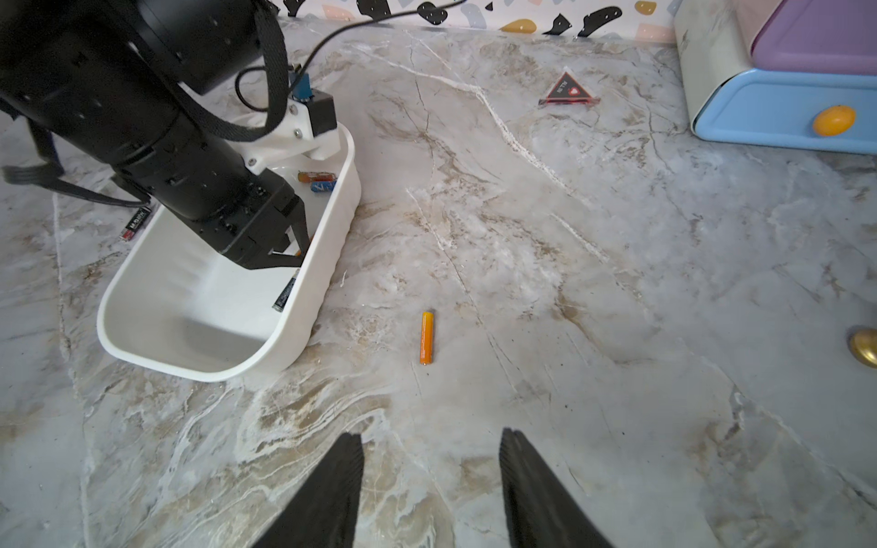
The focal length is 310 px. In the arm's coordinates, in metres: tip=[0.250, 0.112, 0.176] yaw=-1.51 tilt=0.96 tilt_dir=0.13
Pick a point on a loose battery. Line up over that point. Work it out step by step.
Loose battery: at (426, 338)
Spot straight below the gripper: (456, 448)
Offset right in the image ≈ -0.022 m
Offset up in the image ≈ 0.078 m
Image right, in the arm's axes = (cos(yaw), sin(yaw)) = (cos(-1.51), sin(-1.51)) = (0.061, -0.998)
Image up, in the arm's axes = (-sin(yaw), cos(yaw)) = (0.998, 0.061)
Move = offset right × image right + offset up × image up = -0.022 × (0.061, -0.998) + 0.078 × (0.998, 0.061) = (0.077, 0.027) m
Target = tip + move = (0.250, 0.112) + (0.077, 0.027) = (0.327, 0.139) m
Length of the move = √(0.077² + 0.027²) = 0.082 m
Lined up before moving (within 0.02 m)? 0.082 ≥ 0.02, so no
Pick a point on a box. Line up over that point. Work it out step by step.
Box: at (312, 280)
Spot straight below the gripper: (456, 448)
Offset right in the image ≈ -0.113 m
Offset up in the image ≈ 0.114 m
Image right, in the arm's axes = (cos(yaw), sin(yaw)) = (cos(-1.51), sin(-1.51)) = (0.061, -0.998)
Image up, in the arm's axes = (-sin(yaw), cos(yaw)) = (0.998, 0.061)
Move = offset right × image right + offset up × image up = -0.113 × (0.061, -0.998) + 0.114 × (0.998, 0.061) = (0.107, 0.120) m
Target = tip + move = (0.250, 0.112) + (0.107, 0.120) = (0.357, 0.232) m
Length of the move = √(0.107² + 0.120²) = 0.161 m
Lined up before moving (within 0.02 m)? 0.161 ≥ 0.02, so no
